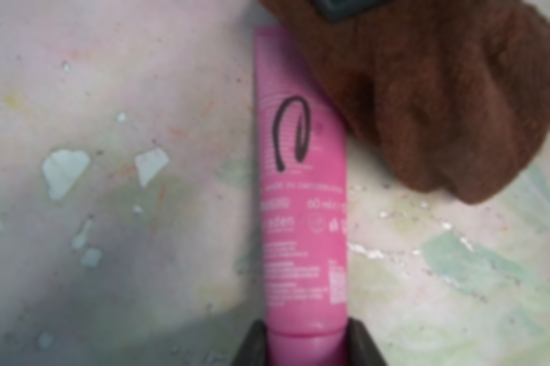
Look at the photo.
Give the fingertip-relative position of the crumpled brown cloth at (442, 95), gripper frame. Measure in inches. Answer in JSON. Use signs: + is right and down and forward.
{"right_in": 1, "down_in": -3, "forward_in": 0}
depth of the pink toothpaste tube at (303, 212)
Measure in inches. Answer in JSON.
{"estimate_in": 4}
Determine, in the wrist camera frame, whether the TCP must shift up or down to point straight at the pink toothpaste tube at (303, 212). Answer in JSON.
{"estimate": "up"}
